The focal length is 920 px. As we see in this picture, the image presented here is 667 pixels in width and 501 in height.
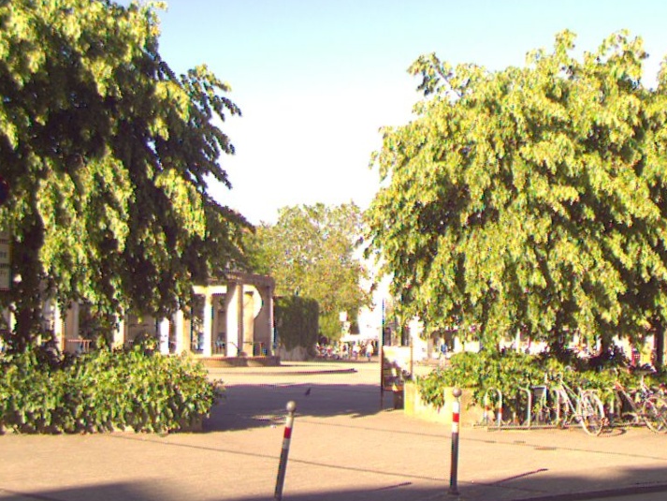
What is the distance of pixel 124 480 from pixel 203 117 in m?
7.37

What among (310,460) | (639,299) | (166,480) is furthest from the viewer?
(639,299)

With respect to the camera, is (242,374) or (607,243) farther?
(242,374)

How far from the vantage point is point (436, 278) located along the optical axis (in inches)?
653

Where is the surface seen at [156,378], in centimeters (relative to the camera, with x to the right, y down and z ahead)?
(-270, 188, 1390)

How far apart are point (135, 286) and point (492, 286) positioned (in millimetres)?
6309

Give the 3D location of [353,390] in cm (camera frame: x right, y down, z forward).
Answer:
(47, 323, 2189)

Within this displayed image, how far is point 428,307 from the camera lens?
1651 cm

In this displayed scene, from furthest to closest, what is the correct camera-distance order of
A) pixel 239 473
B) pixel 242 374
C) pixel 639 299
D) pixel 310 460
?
pixel 242 374 → pixel 639 299 → pixel 310 460 → pixel 239 473

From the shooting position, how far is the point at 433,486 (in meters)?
9.42

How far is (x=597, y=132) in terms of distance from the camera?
55.5 feet

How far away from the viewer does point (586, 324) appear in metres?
16.0

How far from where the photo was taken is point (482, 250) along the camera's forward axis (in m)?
16.3

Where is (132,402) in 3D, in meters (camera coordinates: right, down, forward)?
(-3.07, 2.23, 13.90)

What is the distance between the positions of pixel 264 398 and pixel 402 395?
322cm

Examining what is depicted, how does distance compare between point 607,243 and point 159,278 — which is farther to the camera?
point 607,243

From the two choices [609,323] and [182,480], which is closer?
[182,480]

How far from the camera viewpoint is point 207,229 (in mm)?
14803

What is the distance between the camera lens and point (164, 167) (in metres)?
13.9

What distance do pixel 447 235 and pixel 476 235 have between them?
55 cm

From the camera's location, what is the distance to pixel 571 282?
15.9 m

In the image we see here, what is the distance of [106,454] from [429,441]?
4.60 m

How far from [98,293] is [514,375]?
7076mm
